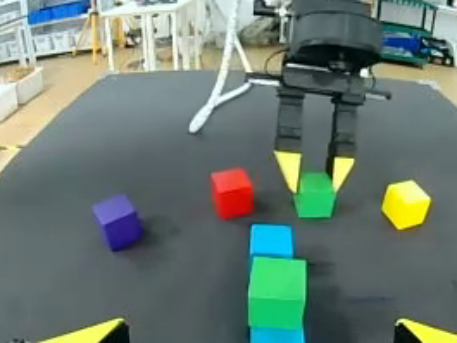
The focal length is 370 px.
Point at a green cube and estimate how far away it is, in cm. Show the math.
Pixel: (276, 280)
Edge pixels: (277, 259), (277, 328)
Size in pixels = 328 - 259 = 69 px
True size ~ 3.9 cm
Depth = focal length * true size / size in pixels = 370 * 3.9 / 69 = 20.9 cm
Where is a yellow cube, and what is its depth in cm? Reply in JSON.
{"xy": [407, 202], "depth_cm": 30.5}
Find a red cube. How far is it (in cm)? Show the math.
Pixel: (231, 185)
Edge pixels: (230, 169), (235, 216)
Size in pixels = sqrt((235 - 230)**2 + (216 - 169)**2) = 47 px
True size ~ 4.1 cm
Depth = focal length * true size / size in pixels = 370 * 4.1 / 47 = 32.3 cm
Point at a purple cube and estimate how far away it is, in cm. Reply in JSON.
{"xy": [119, 223], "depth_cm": 27.3}
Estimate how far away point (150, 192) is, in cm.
34.9
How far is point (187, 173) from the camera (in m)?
0.380
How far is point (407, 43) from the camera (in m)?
3.689
